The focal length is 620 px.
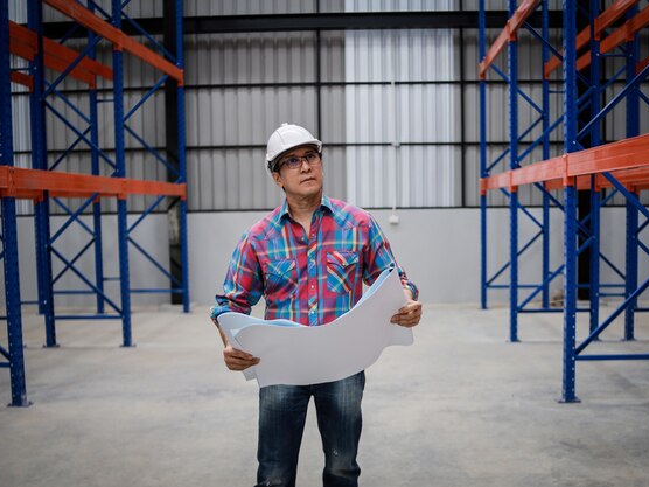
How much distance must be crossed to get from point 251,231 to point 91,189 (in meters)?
6.32

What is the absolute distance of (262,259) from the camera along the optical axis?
2781 mm

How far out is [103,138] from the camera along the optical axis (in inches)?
568

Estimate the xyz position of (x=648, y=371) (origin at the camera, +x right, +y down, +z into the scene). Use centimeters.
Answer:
(397, 157, 758)

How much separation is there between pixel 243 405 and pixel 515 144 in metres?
5.62

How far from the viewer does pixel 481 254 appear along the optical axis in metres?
13.0

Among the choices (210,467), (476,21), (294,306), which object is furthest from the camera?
(476,21)

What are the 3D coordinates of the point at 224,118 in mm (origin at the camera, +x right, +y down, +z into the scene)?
(-2312, -2892, 14221)

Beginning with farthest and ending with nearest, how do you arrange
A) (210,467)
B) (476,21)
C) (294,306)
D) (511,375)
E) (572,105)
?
(476,21) > (511,375) > (572,105) > (210,467) > (294,306)

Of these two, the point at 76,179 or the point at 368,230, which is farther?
the point at 76,179

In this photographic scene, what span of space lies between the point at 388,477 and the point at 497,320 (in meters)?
7.51

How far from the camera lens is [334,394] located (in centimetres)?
272

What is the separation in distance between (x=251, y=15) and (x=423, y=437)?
35.3ft

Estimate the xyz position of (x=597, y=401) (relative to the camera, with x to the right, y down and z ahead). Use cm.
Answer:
(285, 165, 646)

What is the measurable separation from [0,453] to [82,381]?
2.37m

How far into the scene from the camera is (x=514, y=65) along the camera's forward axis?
9.08 meters

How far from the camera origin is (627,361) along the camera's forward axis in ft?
26.8

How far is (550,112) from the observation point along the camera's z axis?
14.4 metres

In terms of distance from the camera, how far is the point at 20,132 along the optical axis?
1438 centimetres

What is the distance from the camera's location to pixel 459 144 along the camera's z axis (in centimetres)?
1409

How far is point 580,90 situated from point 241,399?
11.0 metres

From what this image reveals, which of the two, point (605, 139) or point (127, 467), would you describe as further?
point (605, 139)
